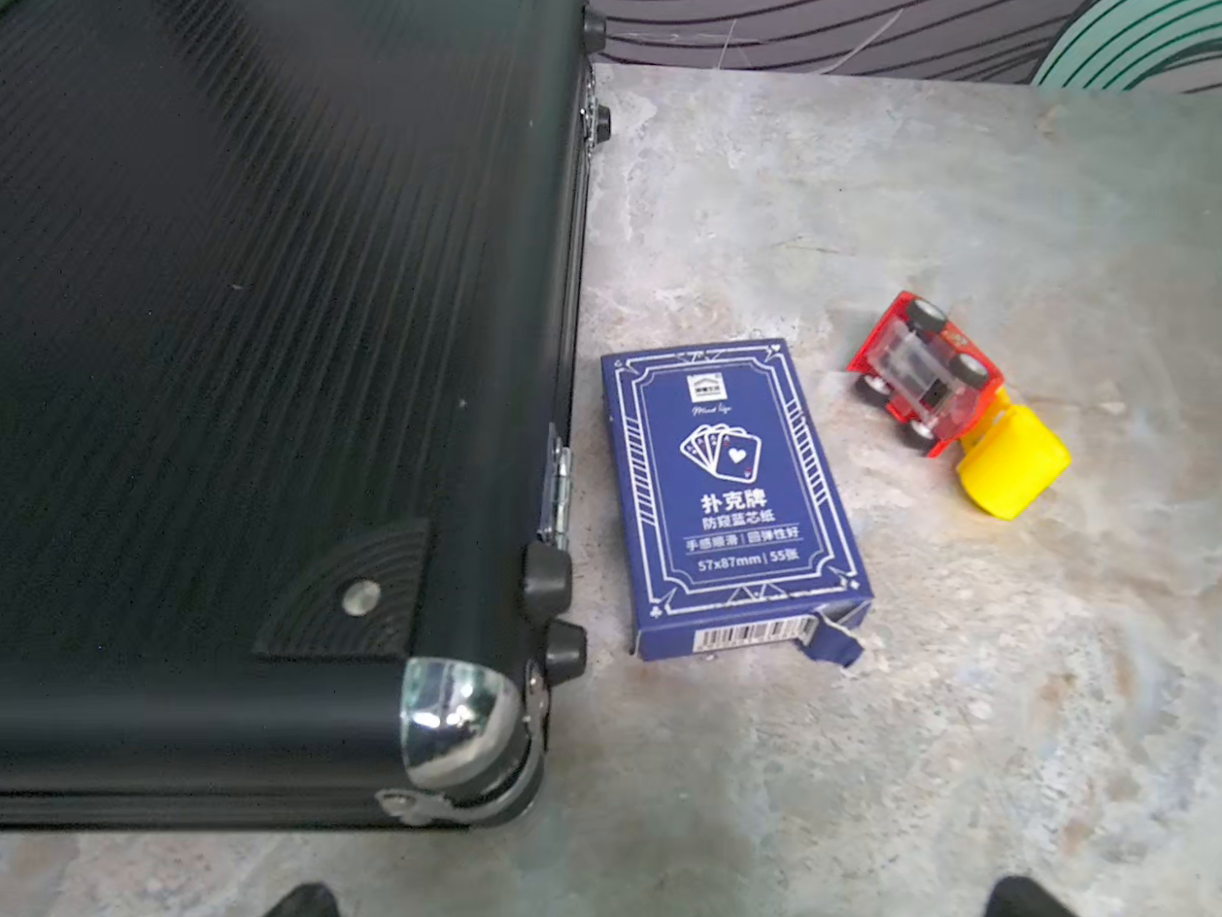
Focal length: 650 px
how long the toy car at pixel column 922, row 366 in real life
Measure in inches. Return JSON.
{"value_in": 2.7}

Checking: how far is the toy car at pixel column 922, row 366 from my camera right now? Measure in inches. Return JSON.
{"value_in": 7.9}

